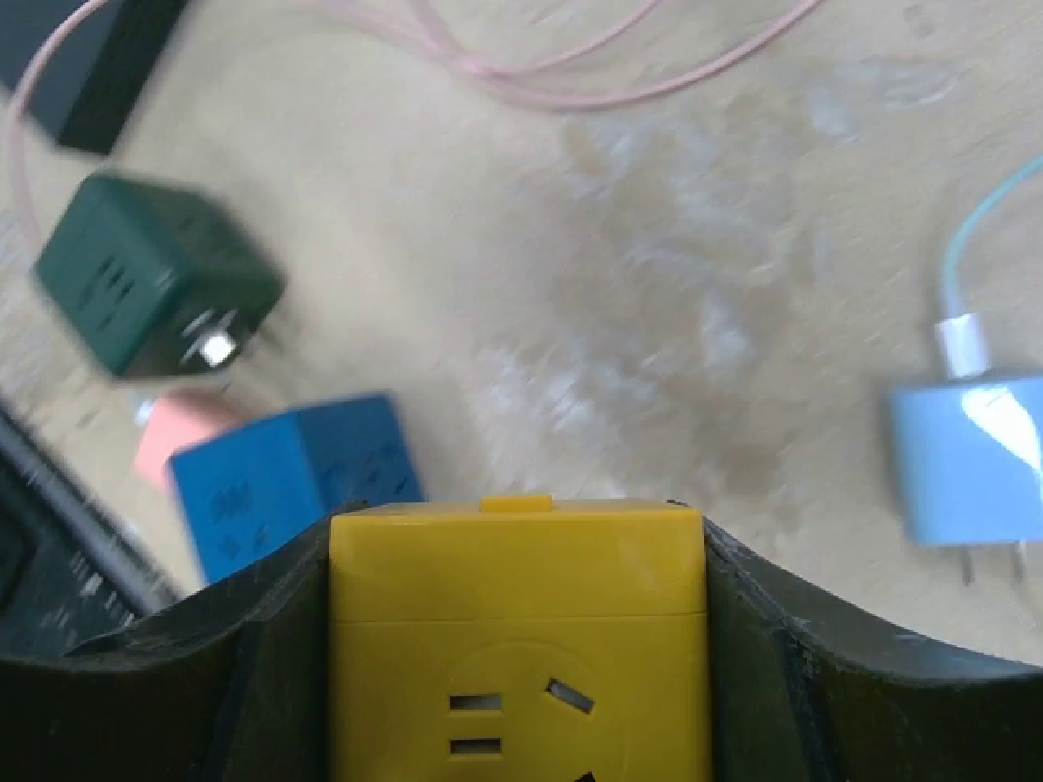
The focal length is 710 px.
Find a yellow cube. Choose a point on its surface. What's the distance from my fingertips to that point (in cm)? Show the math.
Where the fingertips would meet: at (522, 526), depth ≈ 14.8 cm
Yellow cube: at (520, 663), depth ≈ 10.1 cm
Forward = object depth - fingertip depth = 10.1 - 14.8 = -4.7 cm
Right of the fingertips ≈ 0.0 cm
Down from the fingertips ≈ 1.1 cm
Total distance = √(forward² + right² + down²) = √((-4.7)² + 0.0² + 1.1²) = 4.8 cm
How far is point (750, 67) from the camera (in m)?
0.216
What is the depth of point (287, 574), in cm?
9.9
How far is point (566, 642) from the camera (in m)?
0.101
